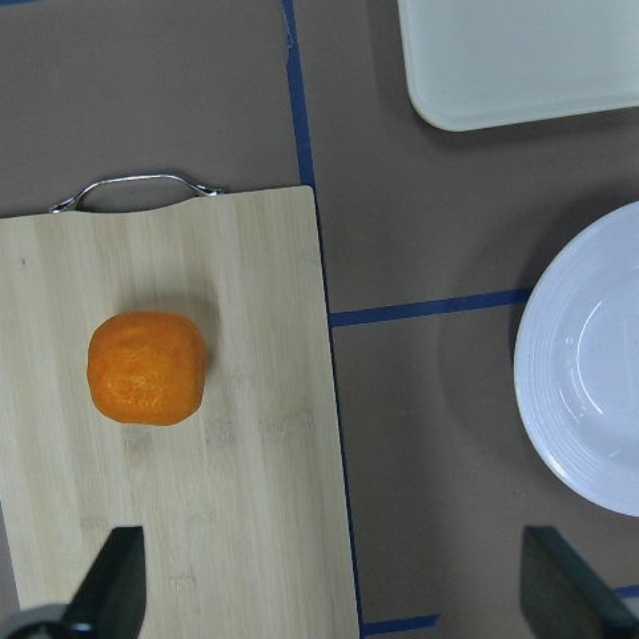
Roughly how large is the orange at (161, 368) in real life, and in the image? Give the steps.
Actual size ≈ 6.8 cm
Opposite edges: (88, 364), (204, 371)
Size in pixels = √((204 − 88)² + (371 − 364)²) = 116 px
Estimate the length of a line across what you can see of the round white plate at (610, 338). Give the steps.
Actual size ≈ 20.3 cm
Opposite edges: (608, 214), (608, 507)
Size in pixels = 507 − 214 = 293 px
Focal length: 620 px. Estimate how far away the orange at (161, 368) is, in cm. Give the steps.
Depth = focal length × actual size ÷ size in pixels = 620 × 6.8 ÷ 116 = 36.3 cm
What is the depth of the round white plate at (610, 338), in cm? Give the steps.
Depth = focal length × actual size ÷ size in pixels = 620 × 20.3 ÷ 293 = 43.0 cm
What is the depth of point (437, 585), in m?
0.468
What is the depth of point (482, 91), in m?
0.420
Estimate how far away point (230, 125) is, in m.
0.420
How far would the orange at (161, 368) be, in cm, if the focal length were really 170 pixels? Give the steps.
Depth = focal length × actual size ÷ size in pixels = 170 × 6.8 ÷ 116 = 10.0 cm
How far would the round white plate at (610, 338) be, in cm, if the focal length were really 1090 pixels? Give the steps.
Depth = focal length × actual size ÷ size in pixels = 1090 × 20.3 ÷ 293 = 75.5 cm
